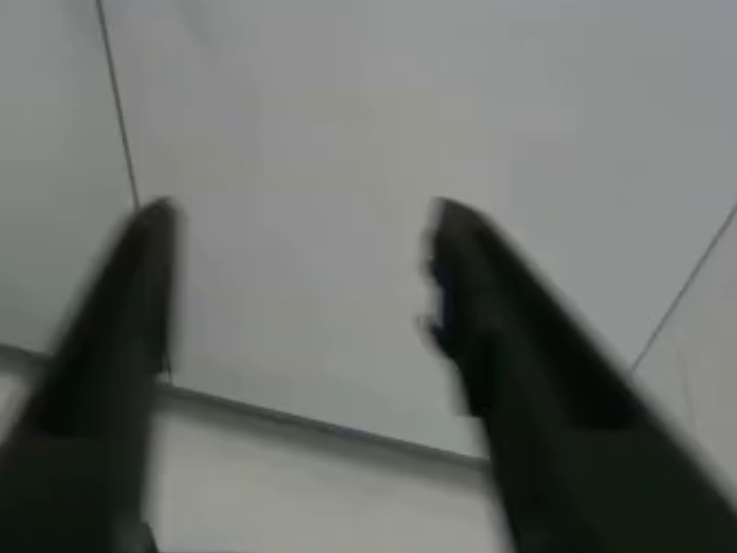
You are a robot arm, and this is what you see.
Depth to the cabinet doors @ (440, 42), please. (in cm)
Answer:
Around 38.9 cm.
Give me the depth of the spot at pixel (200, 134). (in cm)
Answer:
47.3 cm or so.
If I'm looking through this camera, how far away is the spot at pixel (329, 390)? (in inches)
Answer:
Around 27.5 in.
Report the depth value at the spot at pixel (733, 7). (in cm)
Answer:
The camera is 34.8 cm from the spot at pixel (733, 7).
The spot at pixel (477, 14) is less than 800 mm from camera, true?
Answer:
Yep
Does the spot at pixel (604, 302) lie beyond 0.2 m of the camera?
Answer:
Yep
